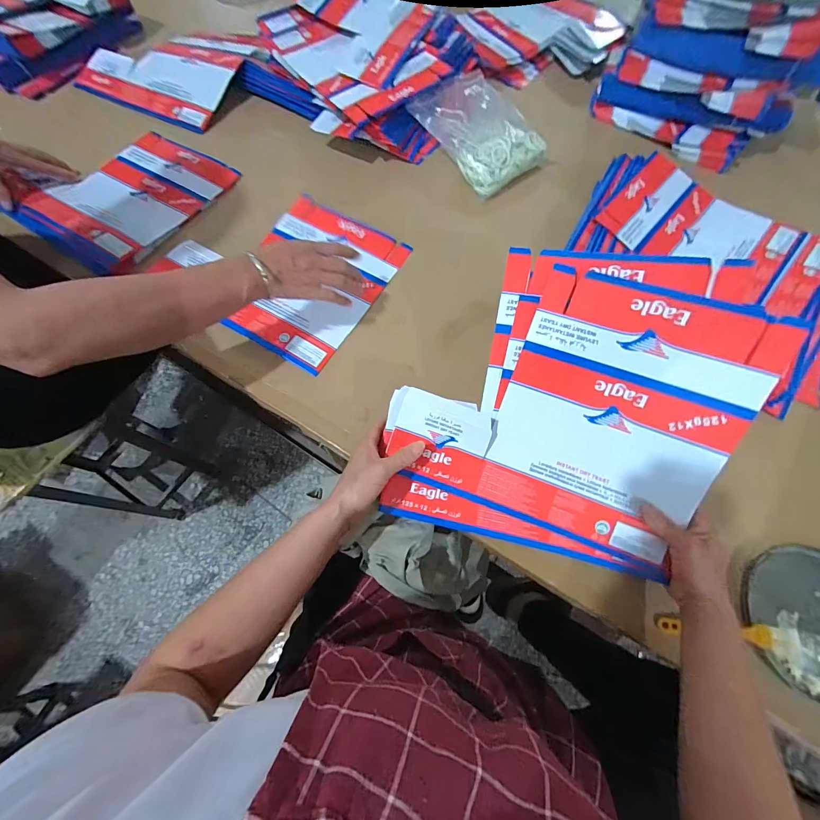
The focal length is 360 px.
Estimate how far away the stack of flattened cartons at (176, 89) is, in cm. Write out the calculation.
Edge pixels: (75, 78), (234, 78)
True size ~ 34.7 cm
Size in the image = 234 - 75 = 159 px
Distance = focal length * true size / size in the image = 360 * 34.7 / 159 = 78.6 cm
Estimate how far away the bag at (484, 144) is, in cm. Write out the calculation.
Edge pixels: (440, 85), (517, 179)
True size ~ 23.9 cm
Size in the image = sqrt((517 - 440)**2 + (179 - 85)**2) = 122 px
Distance = focal length * true size / size in the image = 360 * 23.9 / 122 = 70.5 cm
